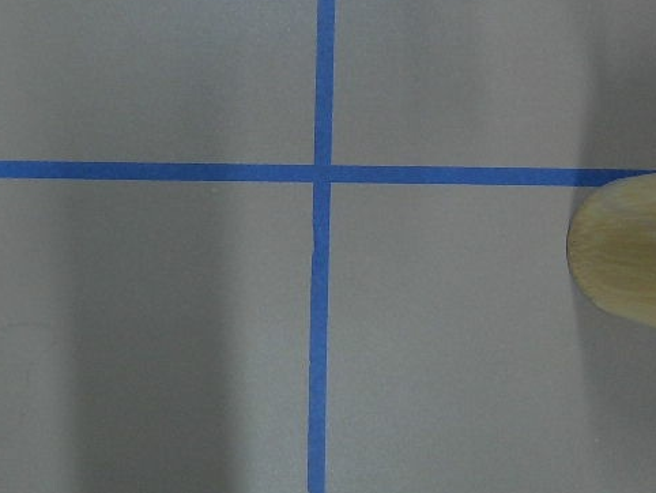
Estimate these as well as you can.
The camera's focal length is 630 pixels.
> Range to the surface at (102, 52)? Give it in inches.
13.9 in
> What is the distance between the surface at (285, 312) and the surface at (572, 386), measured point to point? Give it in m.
0.170 m
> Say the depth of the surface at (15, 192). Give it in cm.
35.6 cm
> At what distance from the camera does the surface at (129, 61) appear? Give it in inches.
13.9 in
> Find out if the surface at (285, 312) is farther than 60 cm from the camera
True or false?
False
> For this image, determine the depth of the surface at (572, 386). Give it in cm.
37.3 cm
